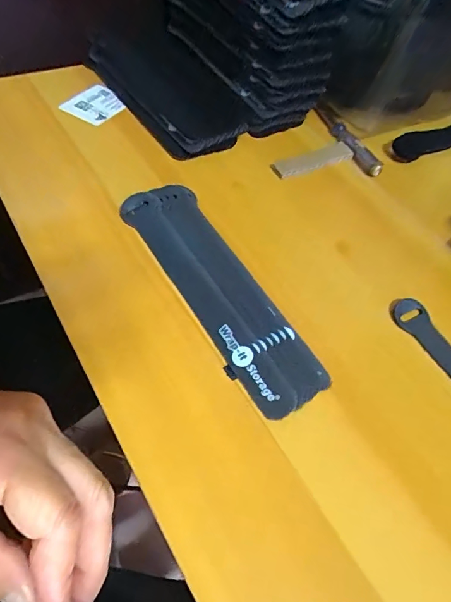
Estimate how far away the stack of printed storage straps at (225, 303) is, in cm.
28.9
